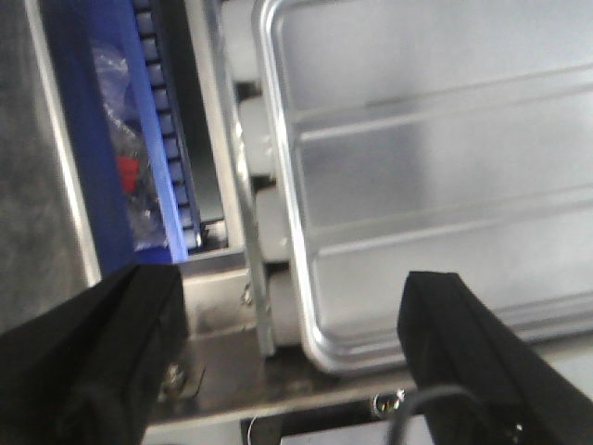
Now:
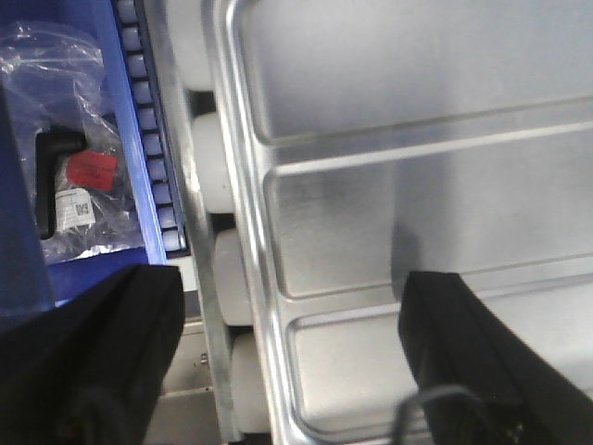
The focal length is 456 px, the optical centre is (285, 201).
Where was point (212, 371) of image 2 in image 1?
[254, 302]
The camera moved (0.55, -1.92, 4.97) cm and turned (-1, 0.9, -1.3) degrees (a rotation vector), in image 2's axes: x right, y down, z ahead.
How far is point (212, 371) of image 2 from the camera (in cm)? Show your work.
In image 1: (254, 302)
Lens distortion: small
With the camera's turn undone = (254, 302) rotated by (1, -0.9, 1.3) degrees = (245, 293)
Disparity in y = 293 - 371 = -78 px
Pixels from centre = 293 - 201 = 92 px
Depth = (focal length * move down - pixels from centre * move ahead) / disparity = (456 * (-1.92) - 92 * 4.97) / (-78) = (-875.52 - 457.24) / (-78) = -1332.76 / (-78) = 17.1 cm
